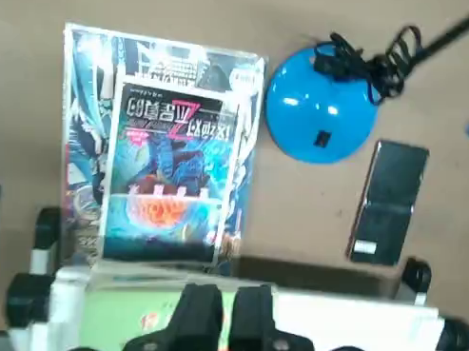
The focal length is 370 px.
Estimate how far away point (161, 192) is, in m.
0.410
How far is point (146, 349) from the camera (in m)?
0.099
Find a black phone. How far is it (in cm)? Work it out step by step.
Location: (380, 227)
Endpoints: (370, 263), (404, 144)
Apparent span = √((404 − 370)² + (263 − 144)²) = 124 px
Physical span ≈ 16.5 cm
Depth = focal length × physical span ÷ apparent span = 370 × 16.5 ÷ 124 = 49.2 cm
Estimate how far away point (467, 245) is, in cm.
52.7
